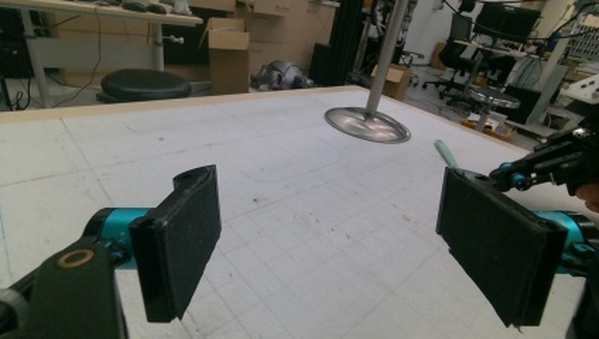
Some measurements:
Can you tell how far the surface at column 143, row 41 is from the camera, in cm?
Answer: 205.9 centimeters
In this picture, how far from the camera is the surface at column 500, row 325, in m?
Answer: 0.208 meters
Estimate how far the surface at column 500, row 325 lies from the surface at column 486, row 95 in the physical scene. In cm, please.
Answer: 224.5 centimeters
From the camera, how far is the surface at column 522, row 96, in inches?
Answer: 112.8 inches
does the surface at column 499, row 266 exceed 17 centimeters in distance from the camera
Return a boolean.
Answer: False
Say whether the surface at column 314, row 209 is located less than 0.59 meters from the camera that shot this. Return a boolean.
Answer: True
